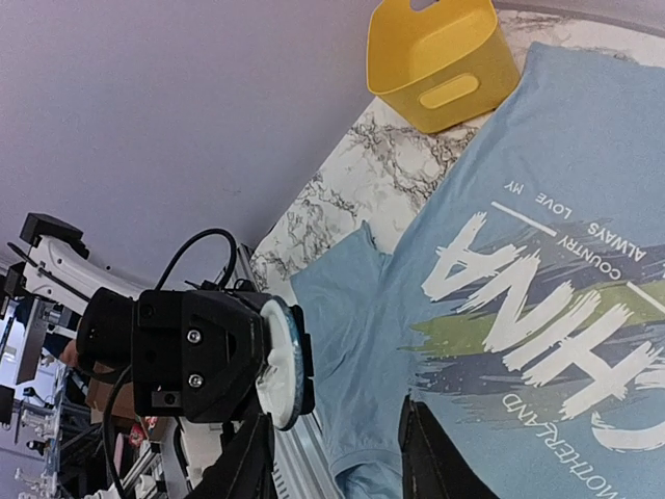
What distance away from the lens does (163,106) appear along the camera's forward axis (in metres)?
0.576

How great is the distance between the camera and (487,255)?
1.213 feet

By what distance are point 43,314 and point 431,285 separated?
1.033 metres

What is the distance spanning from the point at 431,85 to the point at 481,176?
0.129 m

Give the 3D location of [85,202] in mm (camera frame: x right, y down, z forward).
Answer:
(-473, -88, 599)

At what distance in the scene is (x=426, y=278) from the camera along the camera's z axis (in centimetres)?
41.7

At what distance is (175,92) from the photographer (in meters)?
0.571

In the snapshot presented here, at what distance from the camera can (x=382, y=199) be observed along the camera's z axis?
1.742ft

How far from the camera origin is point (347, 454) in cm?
36.6

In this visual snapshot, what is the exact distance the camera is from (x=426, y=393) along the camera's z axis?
1.161 ft

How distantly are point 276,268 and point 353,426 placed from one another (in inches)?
13.55

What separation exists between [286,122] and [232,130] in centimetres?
11.0

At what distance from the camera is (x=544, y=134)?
363 millimetres

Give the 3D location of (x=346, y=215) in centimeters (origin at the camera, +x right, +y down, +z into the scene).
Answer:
(3.6, -5.0, 57.9)

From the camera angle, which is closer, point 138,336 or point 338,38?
point 138,336

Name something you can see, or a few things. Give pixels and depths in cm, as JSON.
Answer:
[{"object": "round white brooch", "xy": [278, 364], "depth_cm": 11.4}]

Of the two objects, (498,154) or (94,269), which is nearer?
(94,269)

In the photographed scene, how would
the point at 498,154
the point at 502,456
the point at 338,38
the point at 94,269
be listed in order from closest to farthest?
the point at 502,456 < the point at 94,269 < the point at 498,154 < the point at 338,38
